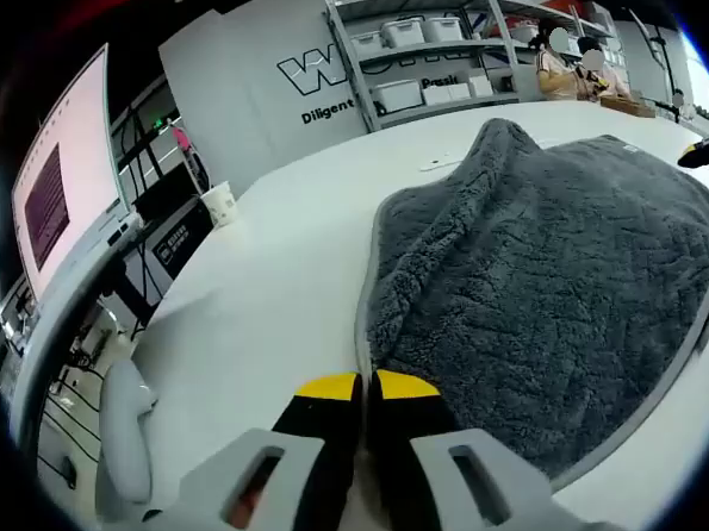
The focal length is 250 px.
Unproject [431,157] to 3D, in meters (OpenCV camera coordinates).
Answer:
(0.131, -0.183, 0.386)

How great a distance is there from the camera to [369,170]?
42.5 centimetres

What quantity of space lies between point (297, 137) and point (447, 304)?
258.1 centimetres

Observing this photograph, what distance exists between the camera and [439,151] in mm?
400

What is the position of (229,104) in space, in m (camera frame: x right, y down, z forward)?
(-1.261, -1.587, 1.893)

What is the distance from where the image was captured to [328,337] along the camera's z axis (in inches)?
6.26

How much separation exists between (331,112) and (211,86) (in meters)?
1.315

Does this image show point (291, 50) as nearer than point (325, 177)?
No

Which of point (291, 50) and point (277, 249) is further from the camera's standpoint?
point (291, 50)

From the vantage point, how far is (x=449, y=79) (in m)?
2.034

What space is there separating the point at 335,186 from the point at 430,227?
27.2cm

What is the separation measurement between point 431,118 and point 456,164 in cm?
61.7

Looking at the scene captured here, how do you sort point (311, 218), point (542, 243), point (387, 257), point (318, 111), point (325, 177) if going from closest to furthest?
1. point (542, 243)
2. point (387, 257)
3. point (311, 218)
4. point (325, 177)
5. point (318, 111)

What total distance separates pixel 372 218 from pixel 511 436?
9.40 inches

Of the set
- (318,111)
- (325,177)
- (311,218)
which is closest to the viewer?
(311,218)

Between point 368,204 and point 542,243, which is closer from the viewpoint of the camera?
point 542,243

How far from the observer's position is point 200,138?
196.1 cm

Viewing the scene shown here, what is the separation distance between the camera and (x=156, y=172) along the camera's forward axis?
253.9 cm

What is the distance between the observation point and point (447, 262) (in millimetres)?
162

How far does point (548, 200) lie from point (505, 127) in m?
0.131

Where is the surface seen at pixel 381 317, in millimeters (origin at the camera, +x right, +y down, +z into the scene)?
(16, 30, 143)

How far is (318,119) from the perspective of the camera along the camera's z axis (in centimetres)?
220.8

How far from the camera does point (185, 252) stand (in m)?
1.801
